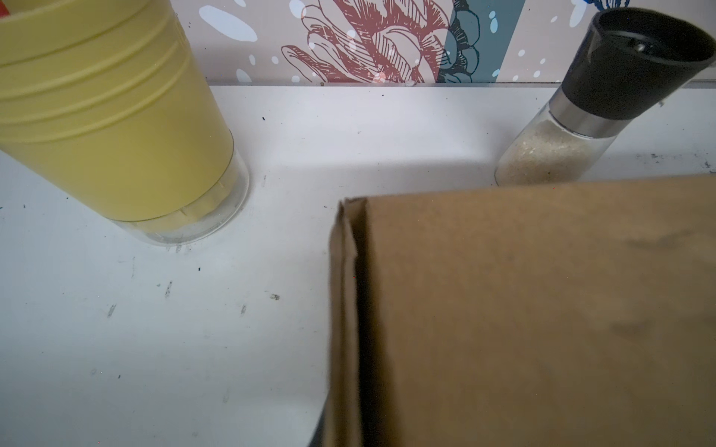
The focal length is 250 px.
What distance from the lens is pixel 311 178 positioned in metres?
0.254

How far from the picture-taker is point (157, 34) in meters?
0.126

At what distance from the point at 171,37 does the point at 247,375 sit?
0.639 ft

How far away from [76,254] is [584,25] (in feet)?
1.970

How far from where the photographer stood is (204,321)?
186mm

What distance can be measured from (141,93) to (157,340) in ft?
0.503

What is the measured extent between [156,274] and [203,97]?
13.7 centimetres

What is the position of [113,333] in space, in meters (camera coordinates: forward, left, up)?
(0.181, 0.175, -0.078)

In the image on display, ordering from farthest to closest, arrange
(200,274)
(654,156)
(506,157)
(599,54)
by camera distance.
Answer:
1. (654,156)
2. (506,157)
3. (200,274)
4. (599,54)

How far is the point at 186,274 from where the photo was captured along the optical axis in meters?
0.203

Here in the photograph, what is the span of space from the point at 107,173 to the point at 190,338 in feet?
0.371

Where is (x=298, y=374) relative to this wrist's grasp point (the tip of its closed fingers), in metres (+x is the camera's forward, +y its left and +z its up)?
(0.076, 0.038, -0.048)

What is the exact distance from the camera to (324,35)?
327 mm

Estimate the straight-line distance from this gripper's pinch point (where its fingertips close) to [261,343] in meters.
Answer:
0.113

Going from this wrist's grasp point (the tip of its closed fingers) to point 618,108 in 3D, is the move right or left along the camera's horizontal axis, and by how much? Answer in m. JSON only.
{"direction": "right", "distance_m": 0.164}

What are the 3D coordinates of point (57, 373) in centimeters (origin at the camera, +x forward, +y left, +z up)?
(16.9, 20.1, -9.8)

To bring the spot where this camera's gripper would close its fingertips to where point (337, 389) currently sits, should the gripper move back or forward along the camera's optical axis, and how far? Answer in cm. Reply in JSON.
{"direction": "back", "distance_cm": 1.8}

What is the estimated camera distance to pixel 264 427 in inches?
6.12

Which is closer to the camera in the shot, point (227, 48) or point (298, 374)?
point (298, 374)

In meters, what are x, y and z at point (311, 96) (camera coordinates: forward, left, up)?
(0.319, 0.056, 0.144)

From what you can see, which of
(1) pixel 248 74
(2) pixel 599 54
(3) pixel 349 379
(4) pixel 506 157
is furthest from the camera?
(1) pixel 248 74

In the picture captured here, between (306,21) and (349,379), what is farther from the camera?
(306,21)

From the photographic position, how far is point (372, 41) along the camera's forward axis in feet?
1.091

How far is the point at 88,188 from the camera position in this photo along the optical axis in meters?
0.147

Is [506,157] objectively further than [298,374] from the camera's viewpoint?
Yes

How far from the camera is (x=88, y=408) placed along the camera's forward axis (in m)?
0.159

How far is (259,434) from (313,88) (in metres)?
0.330
